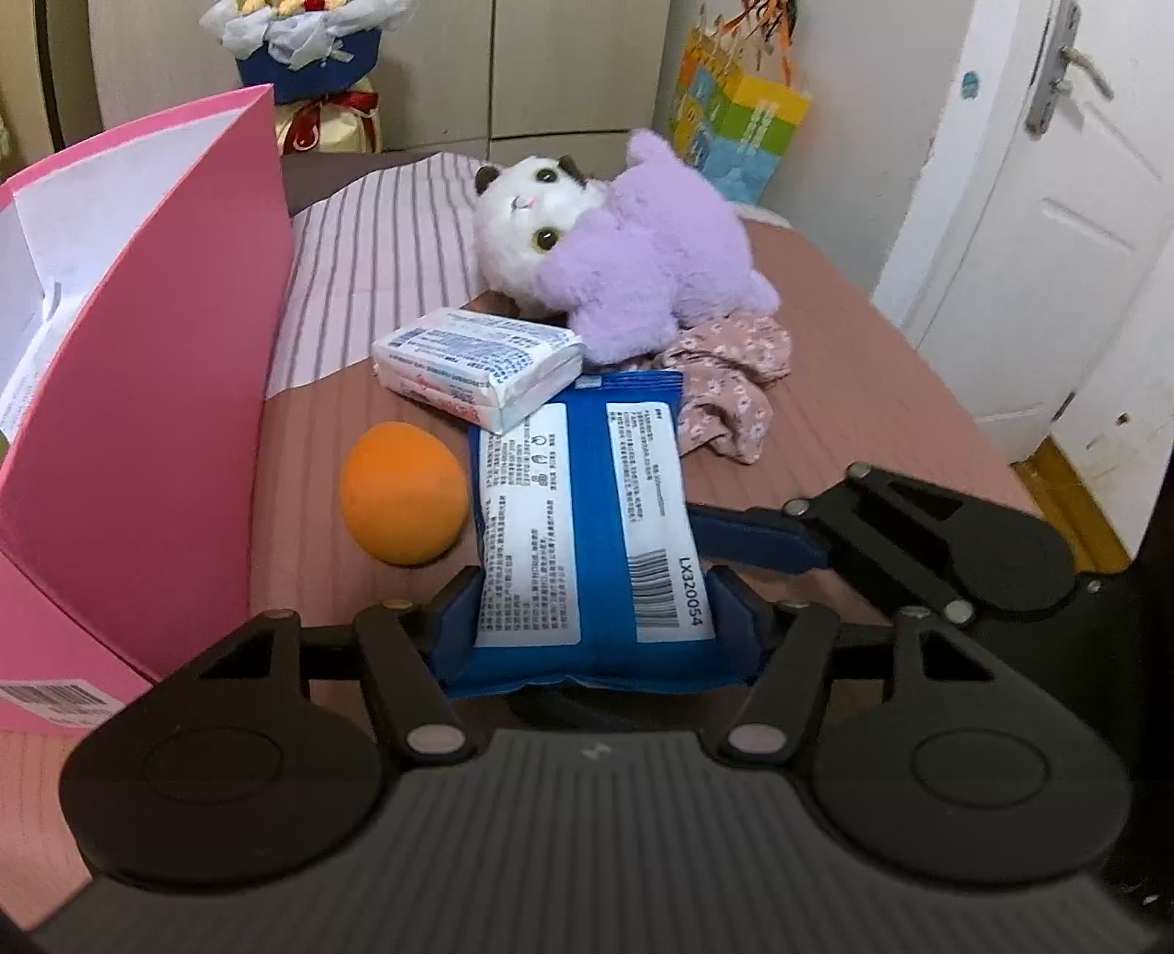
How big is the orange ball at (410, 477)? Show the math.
Actual size ≈ 4.1 cm
Endpoints: (382, 563), (426, 430)
Apparent size = sqrt((426 - 382)^2 + (563 - 430)^2) = 140 px
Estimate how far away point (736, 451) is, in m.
0.21
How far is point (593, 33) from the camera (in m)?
0.78
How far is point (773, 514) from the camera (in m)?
0.16
